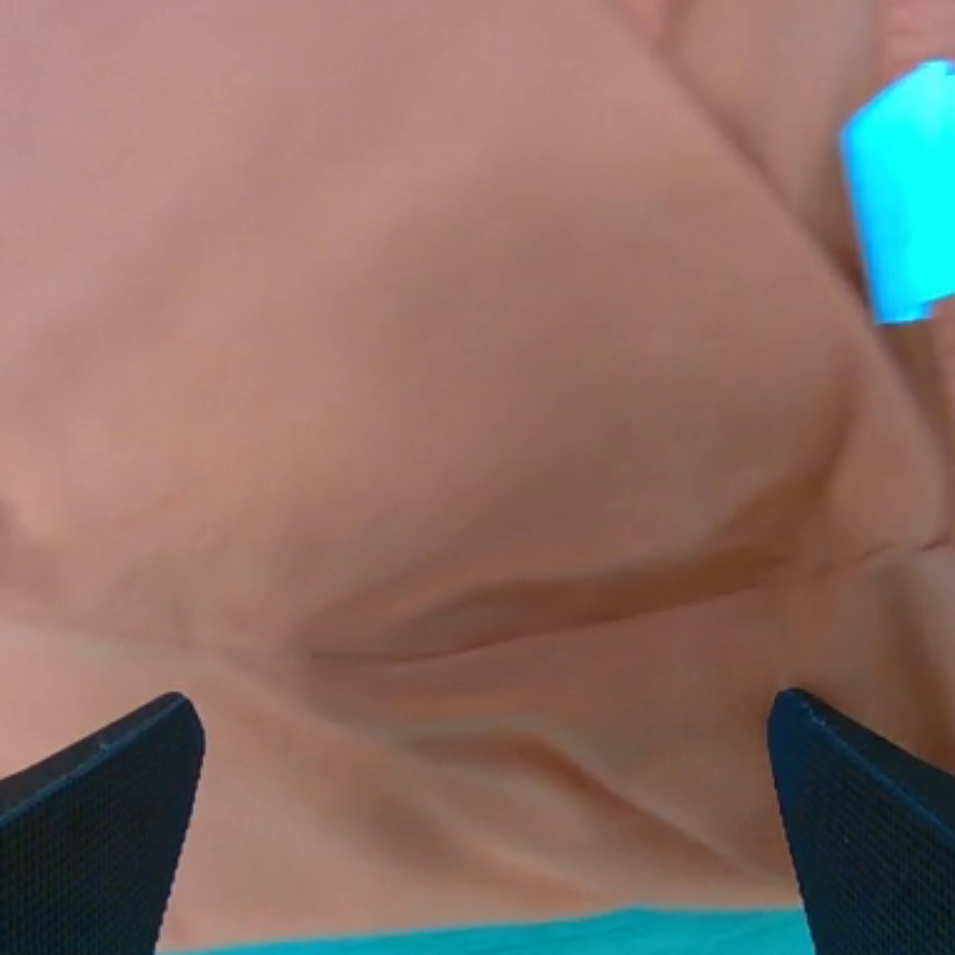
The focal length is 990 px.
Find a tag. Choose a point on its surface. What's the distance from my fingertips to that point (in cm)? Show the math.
Where the fingertips would meet: at (477, 717), depth ≈ 14.9 cm
Tag: at (926, 149), depth ≈ 12.6 cm
Forward = object depth − fingertip depth = 12.6 − 14.9 = -2.3 cm
Right of the fingertips ≈ 5.9 cm
Down from the fingertips ≈ -7.6 cm
Straight-line distance = √(forward² + right² + down²) = √((-2.3)² + 5.9² + (-7.6)²) = 9.9 cm
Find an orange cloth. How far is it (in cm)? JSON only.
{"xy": [387, 369], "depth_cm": 15.8}
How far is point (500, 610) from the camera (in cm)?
16.7
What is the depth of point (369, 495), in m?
0.17
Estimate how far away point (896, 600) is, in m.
0.15
